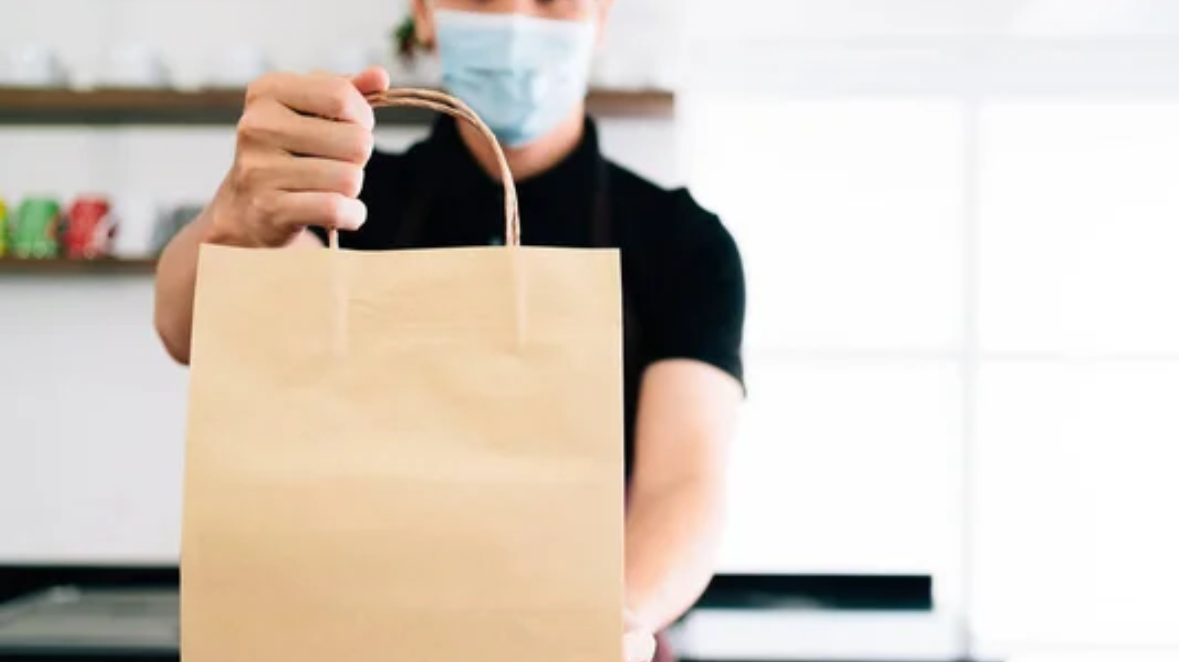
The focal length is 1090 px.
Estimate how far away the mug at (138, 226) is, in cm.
248.0
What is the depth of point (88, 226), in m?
2.496
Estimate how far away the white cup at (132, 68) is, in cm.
248.2
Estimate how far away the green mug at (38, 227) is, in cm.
251.5
